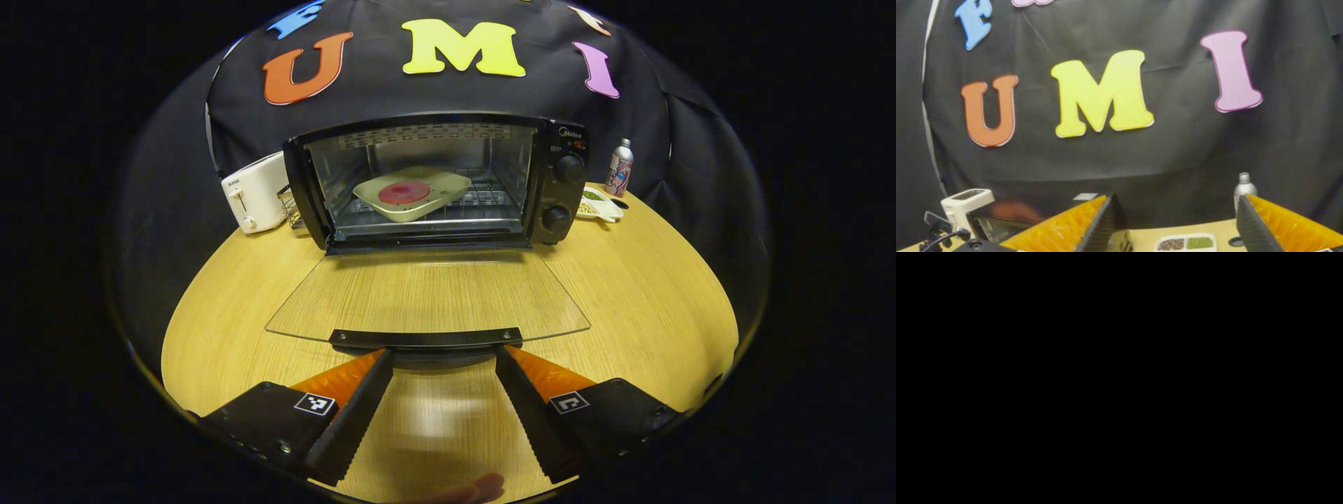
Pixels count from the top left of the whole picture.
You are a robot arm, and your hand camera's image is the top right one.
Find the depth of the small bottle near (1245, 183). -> 22.3 inches
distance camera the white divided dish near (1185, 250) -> 21.2 inches
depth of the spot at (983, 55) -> 37.5 inches
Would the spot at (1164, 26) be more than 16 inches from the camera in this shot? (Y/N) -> Y
